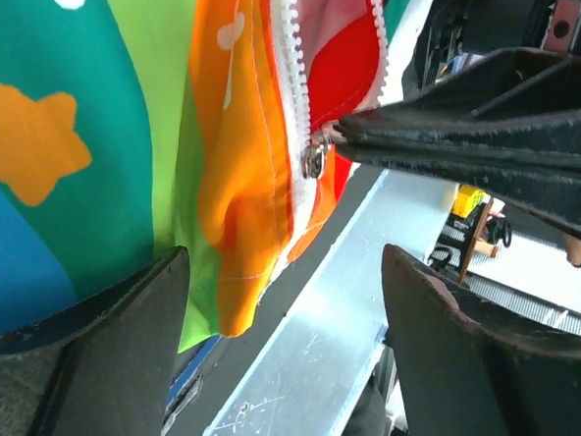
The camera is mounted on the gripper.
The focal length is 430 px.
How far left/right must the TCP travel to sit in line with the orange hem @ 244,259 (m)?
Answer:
0.013 m to the left
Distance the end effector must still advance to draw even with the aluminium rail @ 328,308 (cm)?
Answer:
7.2 cm
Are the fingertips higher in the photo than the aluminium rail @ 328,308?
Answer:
yes
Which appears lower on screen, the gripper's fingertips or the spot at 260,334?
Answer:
the spot at 260,334
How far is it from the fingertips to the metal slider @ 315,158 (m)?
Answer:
0.035 m
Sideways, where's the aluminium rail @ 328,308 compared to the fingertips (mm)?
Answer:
34 mm to the right
